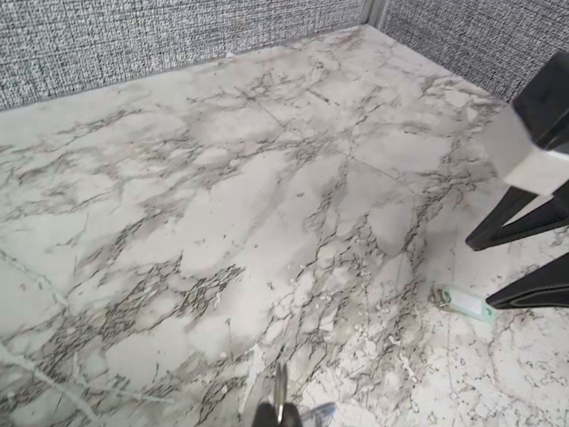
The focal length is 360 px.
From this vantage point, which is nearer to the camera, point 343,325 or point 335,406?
point 335,406

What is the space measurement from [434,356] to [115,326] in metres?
0.253

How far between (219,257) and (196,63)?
1.212ft

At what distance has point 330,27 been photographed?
0.754m

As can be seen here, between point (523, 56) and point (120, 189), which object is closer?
point (120, 189)

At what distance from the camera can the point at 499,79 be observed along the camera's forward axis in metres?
0.683

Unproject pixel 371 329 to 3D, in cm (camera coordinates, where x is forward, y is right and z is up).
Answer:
(30.6, 7.2, -9.1)

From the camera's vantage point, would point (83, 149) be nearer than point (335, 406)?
No

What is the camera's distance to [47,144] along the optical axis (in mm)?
384

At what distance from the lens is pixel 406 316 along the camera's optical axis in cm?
32.0

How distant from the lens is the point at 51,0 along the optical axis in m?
0.417

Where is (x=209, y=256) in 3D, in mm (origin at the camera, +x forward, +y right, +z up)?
(326, -68, -37)

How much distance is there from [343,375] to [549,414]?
161mm

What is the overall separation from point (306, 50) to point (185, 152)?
0.334 metres

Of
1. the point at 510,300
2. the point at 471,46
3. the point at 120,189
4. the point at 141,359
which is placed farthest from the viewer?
the point at 471,46

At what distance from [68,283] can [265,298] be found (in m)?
0.160

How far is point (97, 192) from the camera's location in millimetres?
353

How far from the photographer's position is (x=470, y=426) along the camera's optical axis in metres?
0.268

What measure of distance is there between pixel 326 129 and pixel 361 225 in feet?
0.515

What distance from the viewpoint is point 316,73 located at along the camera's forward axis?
0.586 metres

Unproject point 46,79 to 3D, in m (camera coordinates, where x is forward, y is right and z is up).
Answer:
(0.454, -0.304, 0.159)

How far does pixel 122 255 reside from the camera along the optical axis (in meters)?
0.310

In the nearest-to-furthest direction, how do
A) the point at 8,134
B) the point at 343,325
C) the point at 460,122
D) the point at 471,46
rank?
the point at 343,325, the point at 8,134, the point at 460,122, the point at 471,46
